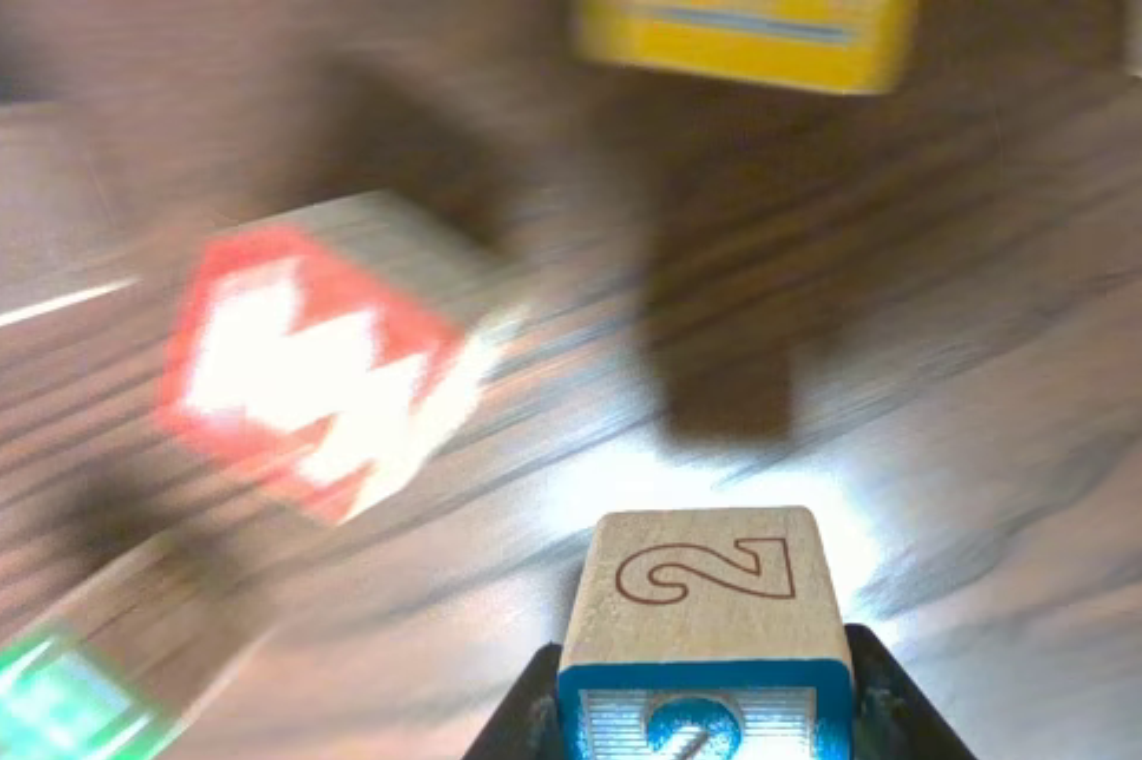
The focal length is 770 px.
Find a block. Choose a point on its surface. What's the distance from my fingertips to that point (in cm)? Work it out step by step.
Where the fingertips would meet: pixel (682, 702), depth ~ 9.5 cm
Block: pixel (704, 683), depth ~ 7.5 cm
Ahead = object depth - fingertip depth = 7.5 - 9.5 = -2.0 cm
Right of the fingertips ~ 0.2 cm
Down from the fingertips ~ -0.9 cm
Distance = sqrt(ahead**2 + right**2 + down**2) = sqrt((-2.0)**2 + 0.2**2 + (-0.9)**2) = 2.2 cm
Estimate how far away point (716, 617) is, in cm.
8.1
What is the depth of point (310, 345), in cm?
9.8
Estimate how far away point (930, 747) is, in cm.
6.5
